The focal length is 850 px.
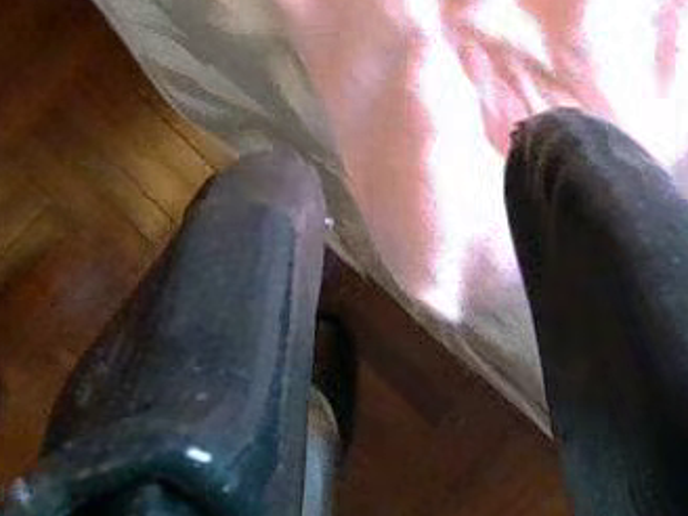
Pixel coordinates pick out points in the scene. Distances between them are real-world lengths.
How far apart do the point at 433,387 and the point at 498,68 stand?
0.505m

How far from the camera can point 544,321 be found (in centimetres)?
8.6

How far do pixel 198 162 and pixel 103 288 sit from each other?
0.418 feet

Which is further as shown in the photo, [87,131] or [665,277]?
[87,131]

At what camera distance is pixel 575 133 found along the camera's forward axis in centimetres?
8.5

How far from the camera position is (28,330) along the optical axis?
2.257 ft

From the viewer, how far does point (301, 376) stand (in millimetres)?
67

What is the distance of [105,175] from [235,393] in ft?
2.170

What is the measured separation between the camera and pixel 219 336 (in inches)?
2.46

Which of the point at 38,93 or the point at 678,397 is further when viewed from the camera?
the point at 38,93

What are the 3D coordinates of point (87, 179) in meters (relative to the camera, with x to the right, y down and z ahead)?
(-0.208, -0.063, 0.689)

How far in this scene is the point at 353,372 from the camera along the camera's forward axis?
2.249 ft

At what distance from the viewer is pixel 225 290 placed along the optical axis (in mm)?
66

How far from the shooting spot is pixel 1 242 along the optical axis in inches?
27.07

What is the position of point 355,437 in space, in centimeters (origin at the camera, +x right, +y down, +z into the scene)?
(0.9, 14.9, 69.1)

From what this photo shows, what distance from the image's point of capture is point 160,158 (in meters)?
0.689

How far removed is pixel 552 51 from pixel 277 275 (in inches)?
6.42

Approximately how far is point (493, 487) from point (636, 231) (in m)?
0.663

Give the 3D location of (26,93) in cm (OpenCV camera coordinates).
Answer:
(-25.5, -13.2, 68.6)

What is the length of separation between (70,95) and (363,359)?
0.319 metres
